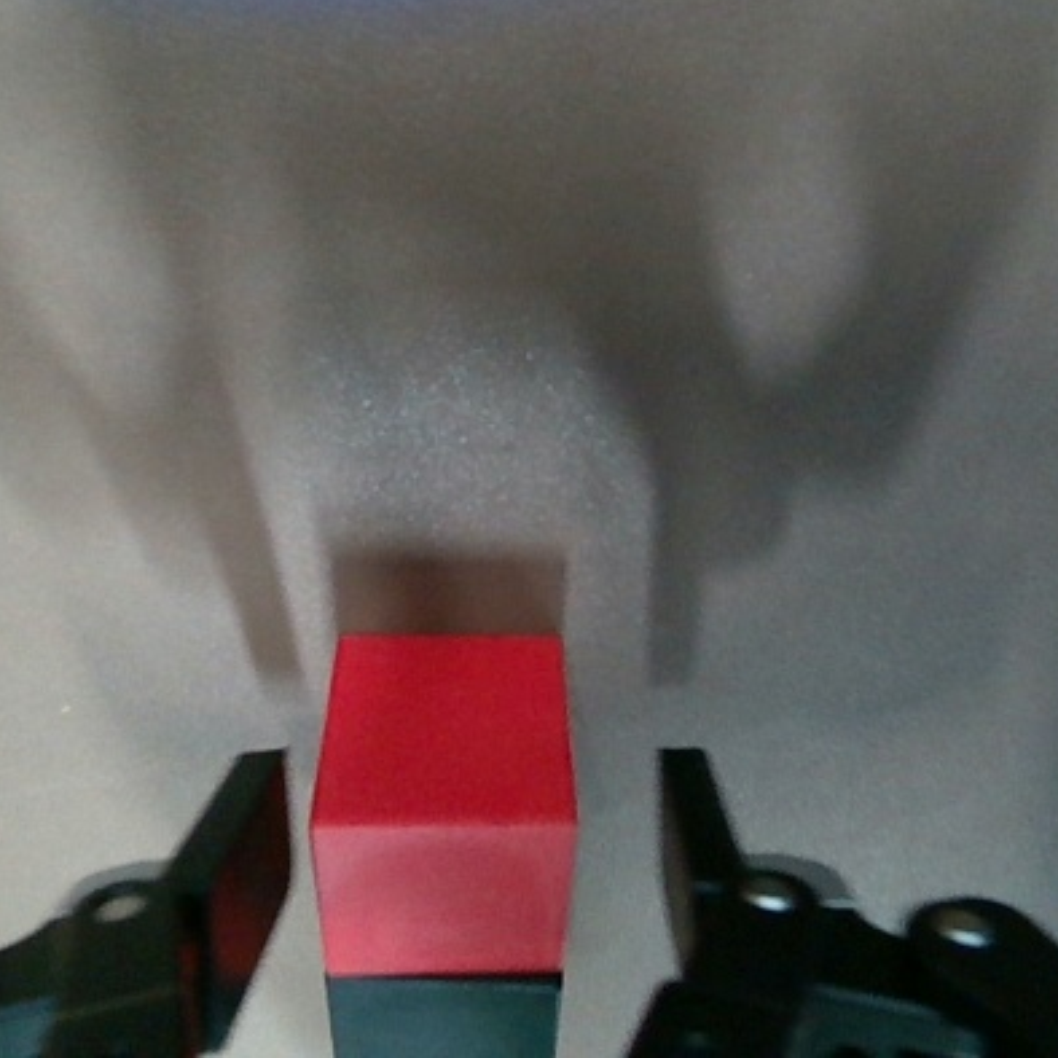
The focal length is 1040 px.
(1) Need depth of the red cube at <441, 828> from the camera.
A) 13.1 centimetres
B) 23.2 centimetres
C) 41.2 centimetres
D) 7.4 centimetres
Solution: A)
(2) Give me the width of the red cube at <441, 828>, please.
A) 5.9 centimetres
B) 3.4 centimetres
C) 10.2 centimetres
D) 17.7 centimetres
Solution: B)
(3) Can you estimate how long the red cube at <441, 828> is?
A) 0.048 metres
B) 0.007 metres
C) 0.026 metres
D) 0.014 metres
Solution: A)
